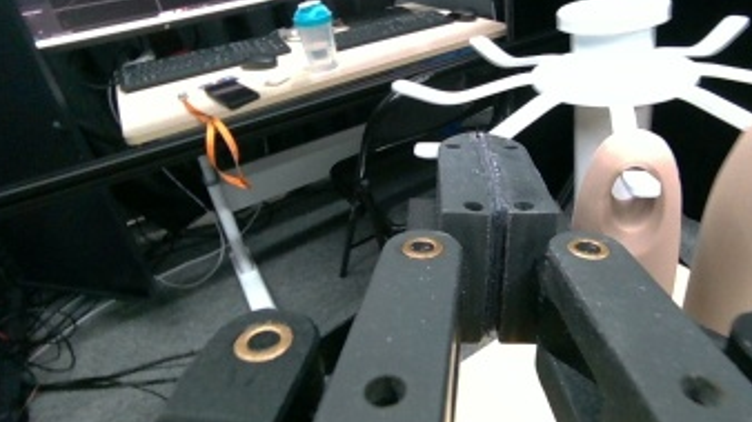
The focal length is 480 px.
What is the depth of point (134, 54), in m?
1.35
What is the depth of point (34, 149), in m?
1.17
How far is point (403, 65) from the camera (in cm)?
120.9
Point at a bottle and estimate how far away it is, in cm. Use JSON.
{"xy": [314, 34], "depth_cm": 114.3}
